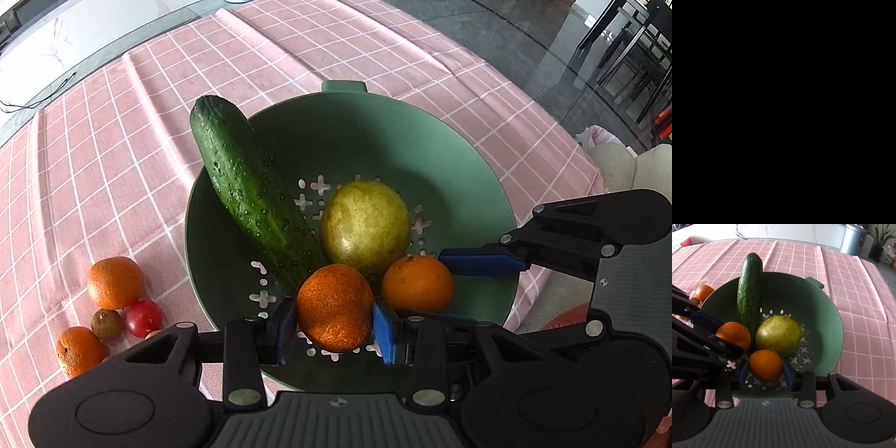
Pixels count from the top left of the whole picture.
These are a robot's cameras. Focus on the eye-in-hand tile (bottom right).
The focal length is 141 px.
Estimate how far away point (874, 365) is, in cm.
20.3
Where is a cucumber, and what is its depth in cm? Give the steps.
Pixel: (749, 292)
Edge pixels: (736, 303), (761, 304)
Apparent size = √((761 − 736)² + (304 − 303)²) = 25 px
Physical size ≈ 3.6 cm
Depth = focal length × physical size / apparent size = 141 × 3.6 / 25 = 20.3 cm
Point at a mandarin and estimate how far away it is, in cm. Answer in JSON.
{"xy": [734, 335], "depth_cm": 16.1}
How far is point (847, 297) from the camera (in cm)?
29.7
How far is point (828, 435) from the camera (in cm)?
3.8
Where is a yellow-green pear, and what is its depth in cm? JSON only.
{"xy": [778, 335], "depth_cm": 18.0}
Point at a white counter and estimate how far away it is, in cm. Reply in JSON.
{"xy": [787, 225], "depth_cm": 124.1}
